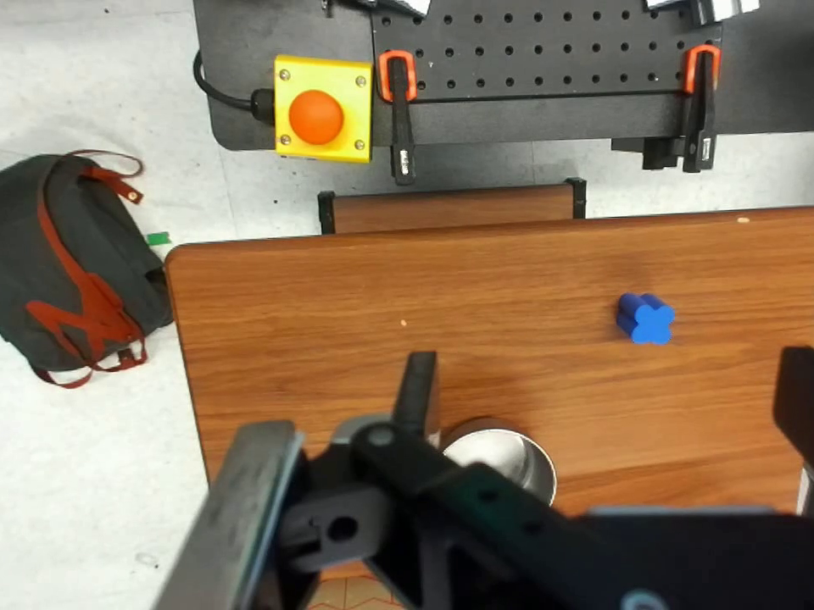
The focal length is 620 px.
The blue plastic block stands 5.1cm high.
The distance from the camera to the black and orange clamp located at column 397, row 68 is 48.9cm.
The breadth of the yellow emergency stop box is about 7.3cm.
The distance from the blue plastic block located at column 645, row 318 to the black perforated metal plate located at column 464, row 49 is 26.5cm.
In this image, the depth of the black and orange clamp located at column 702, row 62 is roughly 52.1cm.
